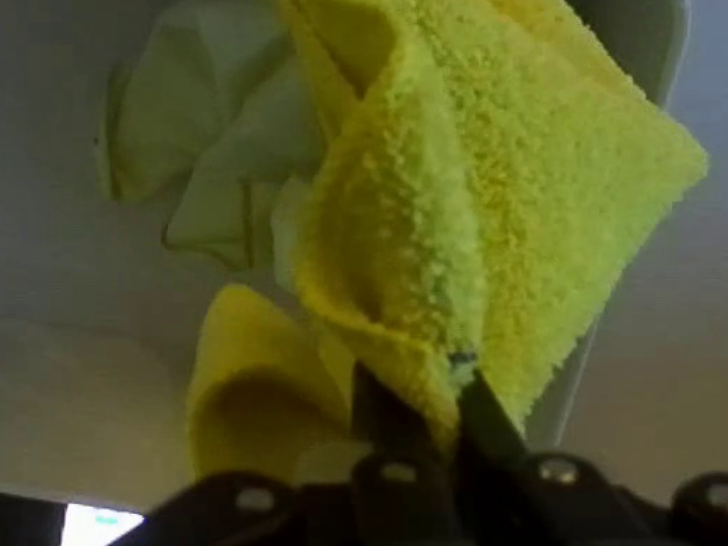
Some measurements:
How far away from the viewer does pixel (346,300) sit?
14.7 cm

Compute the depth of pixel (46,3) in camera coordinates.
54.6 cm

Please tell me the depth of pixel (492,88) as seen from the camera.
15.4 cm

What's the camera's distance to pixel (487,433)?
14.8 cm

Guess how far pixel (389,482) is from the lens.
12.7 cm

